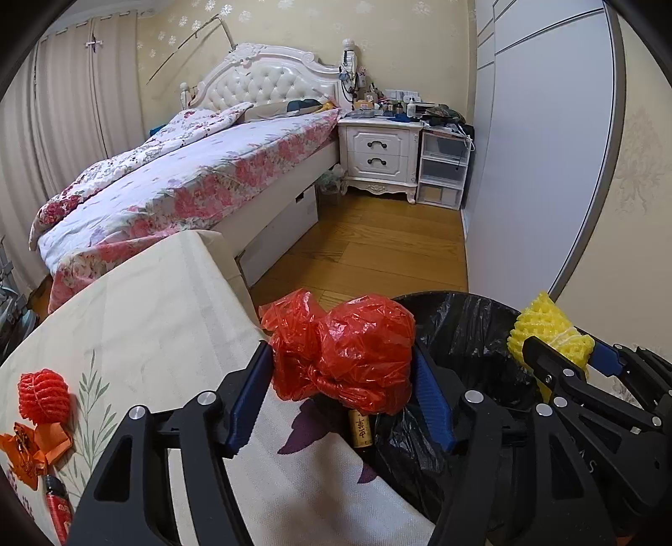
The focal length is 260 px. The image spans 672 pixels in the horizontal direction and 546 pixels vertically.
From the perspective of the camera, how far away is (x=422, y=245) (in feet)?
4.377

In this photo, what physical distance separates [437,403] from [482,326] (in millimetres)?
243

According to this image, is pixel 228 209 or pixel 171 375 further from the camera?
pixel 228 209

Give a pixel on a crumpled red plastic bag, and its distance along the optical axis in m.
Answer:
[349, 357], 0.093 m

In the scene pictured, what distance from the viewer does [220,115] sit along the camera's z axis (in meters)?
1.551

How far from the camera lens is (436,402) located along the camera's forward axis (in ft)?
0.243

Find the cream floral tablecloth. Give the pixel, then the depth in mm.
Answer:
(147, 315), 194 mm

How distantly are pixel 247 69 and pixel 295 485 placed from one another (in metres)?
2.566

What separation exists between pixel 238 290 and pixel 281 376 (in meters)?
0.345

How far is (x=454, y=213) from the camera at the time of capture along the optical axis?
158.6 cm

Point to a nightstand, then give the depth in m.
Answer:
(380,156), 1.514 m

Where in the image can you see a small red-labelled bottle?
[57,504]

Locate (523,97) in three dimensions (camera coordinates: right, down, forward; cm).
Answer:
(53.7, -54.3, 45.7)

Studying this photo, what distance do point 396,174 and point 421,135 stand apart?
32.9 cm

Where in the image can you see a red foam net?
(42, 397)

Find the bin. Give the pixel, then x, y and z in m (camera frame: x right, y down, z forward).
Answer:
[462, 319], at (0.147, 0.045, 0.282)

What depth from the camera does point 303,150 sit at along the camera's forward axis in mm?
1170

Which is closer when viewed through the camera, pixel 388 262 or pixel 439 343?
pixel 439 343

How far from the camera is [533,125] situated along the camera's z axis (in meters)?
0.426

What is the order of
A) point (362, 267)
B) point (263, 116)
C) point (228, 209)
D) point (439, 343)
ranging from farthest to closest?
point (263, 116), point (362, 267), point (228, 209), point (439, 343)

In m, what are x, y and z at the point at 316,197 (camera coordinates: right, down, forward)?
(-0.147, -0.544, 1.588)

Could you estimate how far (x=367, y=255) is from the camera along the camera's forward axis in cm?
127.9

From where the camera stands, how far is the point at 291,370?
0.353ft
